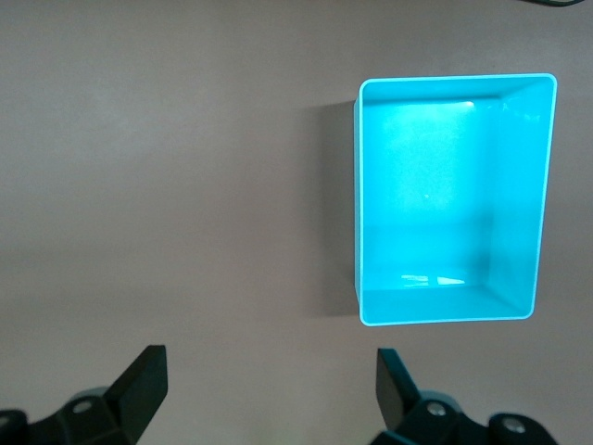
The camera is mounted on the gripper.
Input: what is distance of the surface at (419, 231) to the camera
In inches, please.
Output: The surface at (419, 231) sits about 22.2 in away.
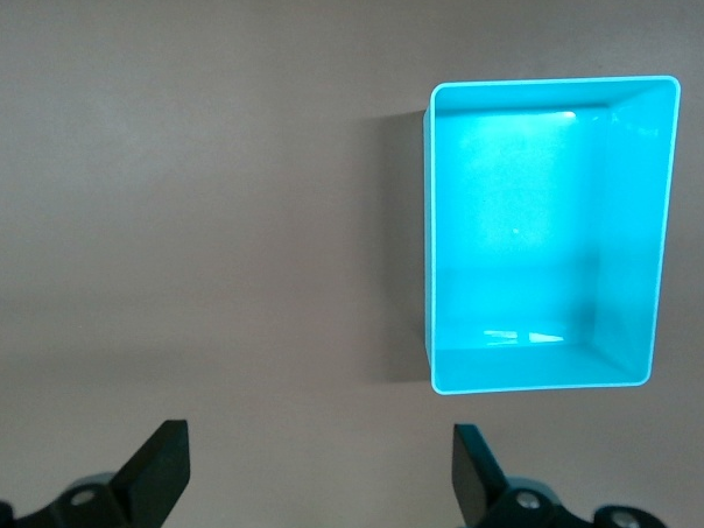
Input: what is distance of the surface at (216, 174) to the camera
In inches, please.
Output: The surface at (216, 174) sits about 21.1 in away.
